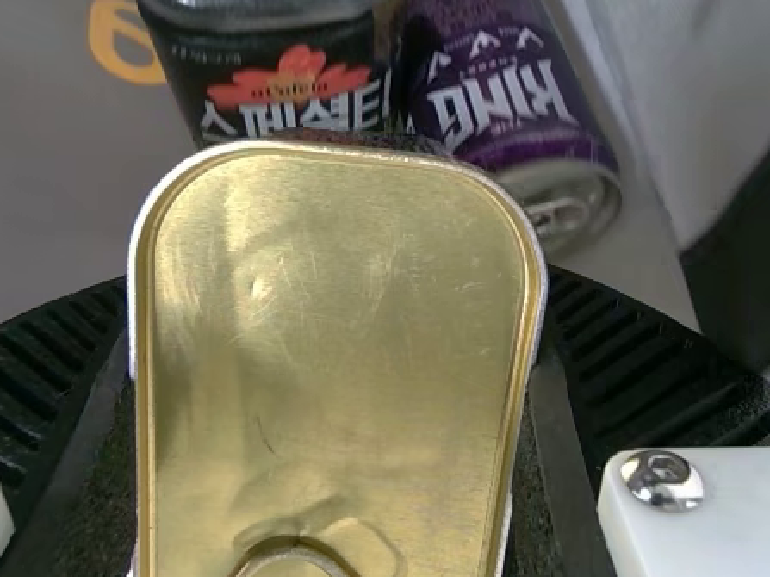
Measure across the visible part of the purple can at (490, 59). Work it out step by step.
Real size ≈ 5.2 cm
Edges: (395, 104), (552, 30)
Apparent size = sqrt((552 - 395)^2 + (104 - 30)^2) = 174 px
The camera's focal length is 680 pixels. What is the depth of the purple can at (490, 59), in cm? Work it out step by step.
Depth = focal length * real size / apparent size = 680 * 5.2 / 174 = 20.3 cm
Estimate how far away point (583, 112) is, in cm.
18.5
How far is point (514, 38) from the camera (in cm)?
19.4
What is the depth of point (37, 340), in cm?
9.2
